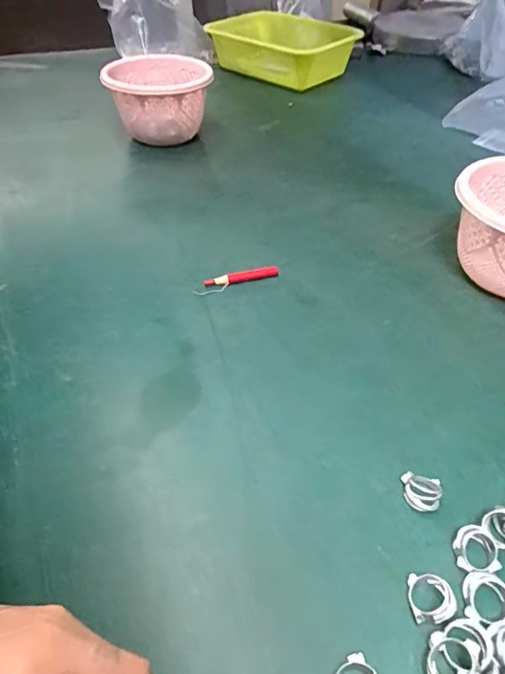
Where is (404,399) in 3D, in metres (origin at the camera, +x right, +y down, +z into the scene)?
(0.118, 0.048, 0.356)

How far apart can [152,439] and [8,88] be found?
783mm

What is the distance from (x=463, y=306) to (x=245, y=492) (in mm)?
275

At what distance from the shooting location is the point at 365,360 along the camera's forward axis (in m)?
0.38

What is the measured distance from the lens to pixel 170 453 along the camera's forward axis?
12.37 inches

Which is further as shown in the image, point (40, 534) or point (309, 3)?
point (309, 3)

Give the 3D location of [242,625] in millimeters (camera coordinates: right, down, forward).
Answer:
(-5, 152, 242)

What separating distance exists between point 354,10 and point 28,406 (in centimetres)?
119.2

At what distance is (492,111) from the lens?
735 mm

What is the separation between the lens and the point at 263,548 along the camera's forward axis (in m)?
0.27

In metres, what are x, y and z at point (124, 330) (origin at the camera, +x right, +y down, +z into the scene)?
(-0.110, -0.006, 0.397)

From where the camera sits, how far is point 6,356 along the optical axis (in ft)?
1.22

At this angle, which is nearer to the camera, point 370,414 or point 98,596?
point 98,596

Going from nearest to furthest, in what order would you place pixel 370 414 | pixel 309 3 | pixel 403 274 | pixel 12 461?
pixel 12 461 < pixel 370 414 < pixel 403 274 < pixel 309 3

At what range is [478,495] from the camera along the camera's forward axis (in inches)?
11.67

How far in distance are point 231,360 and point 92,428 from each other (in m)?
0.12

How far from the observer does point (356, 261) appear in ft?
1.58

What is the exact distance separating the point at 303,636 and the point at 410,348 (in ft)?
0.78

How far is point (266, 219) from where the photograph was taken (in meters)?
0.52

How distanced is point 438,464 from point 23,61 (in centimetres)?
95.5

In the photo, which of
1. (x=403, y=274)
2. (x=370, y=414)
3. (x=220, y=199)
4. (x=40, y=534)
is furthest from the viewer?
(x=220, y=199)

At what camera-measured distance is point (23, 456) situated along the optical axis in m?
0.31

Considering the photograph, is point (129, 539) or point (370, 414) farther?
point (370, 414)
